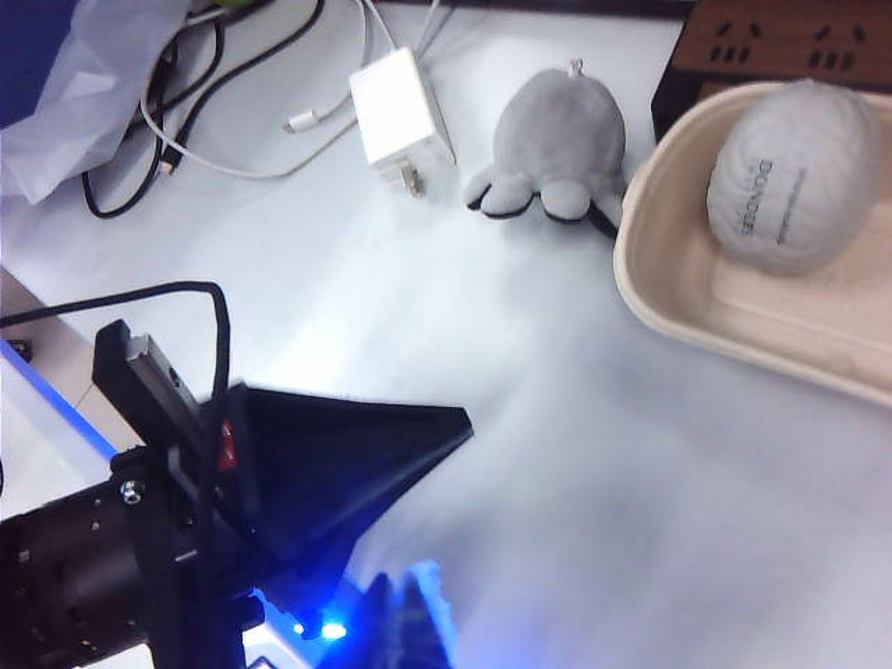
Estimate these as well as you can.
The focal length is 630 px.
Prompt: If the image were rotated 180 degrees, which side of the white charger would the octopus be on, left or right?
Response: left

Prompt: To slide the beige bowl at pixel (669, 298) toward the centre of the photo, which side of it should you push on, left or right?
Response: right

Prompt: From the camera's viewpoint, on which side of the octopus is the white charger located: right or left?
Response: left

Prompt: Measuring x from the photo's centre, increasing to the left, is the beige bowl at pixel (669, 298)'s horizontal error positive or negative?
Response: negative

